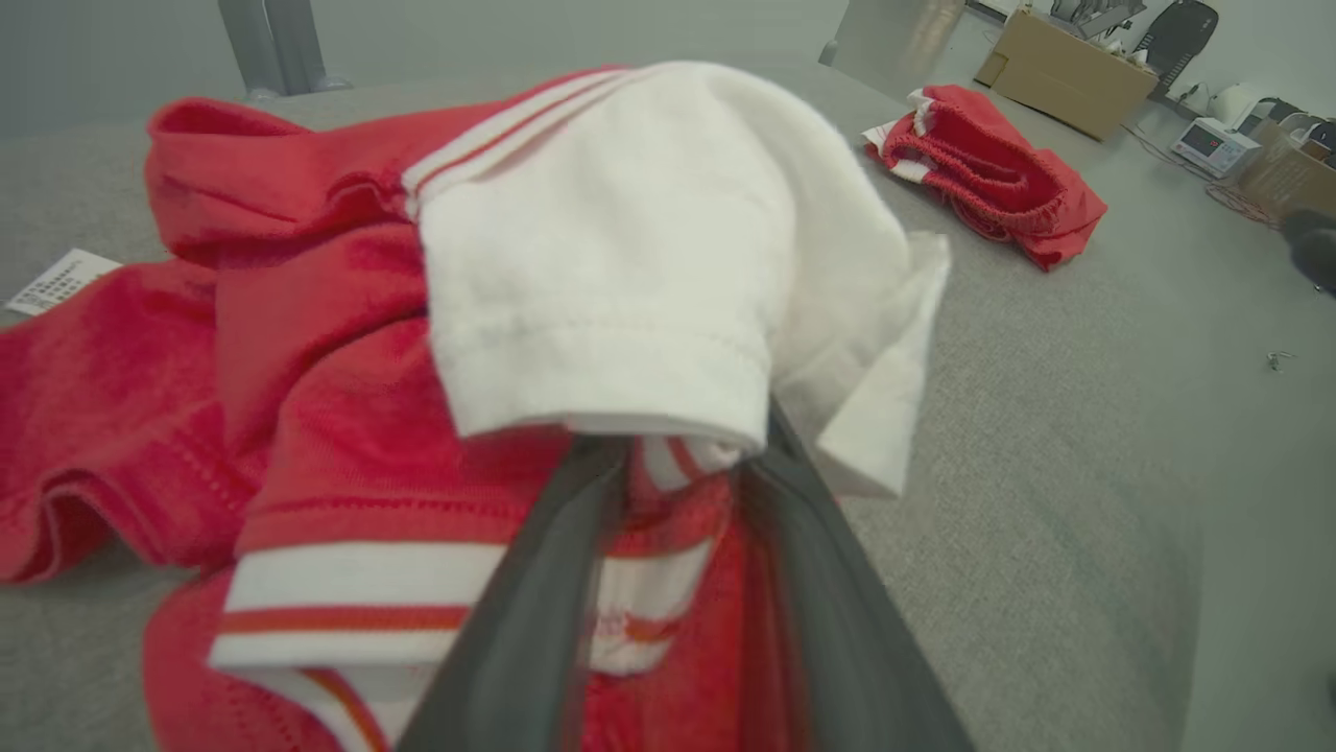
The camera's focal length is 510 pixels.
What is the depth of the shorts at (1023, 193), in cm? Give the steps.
True size: about 15.0 cm
Endpoints: (908, 113), (1089, 238)
Size in the image = sqrt((1089 - 908)^2 + (238 - 113)^2) = 220 px
Distance from the camera = focal length * true size / size in the image = 510 * 15.0 / 220 = 34.8 cm
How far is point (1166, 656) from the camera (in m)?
0.19
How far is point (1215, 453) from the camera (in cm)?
28.3
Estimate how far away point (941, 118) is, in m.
0.34
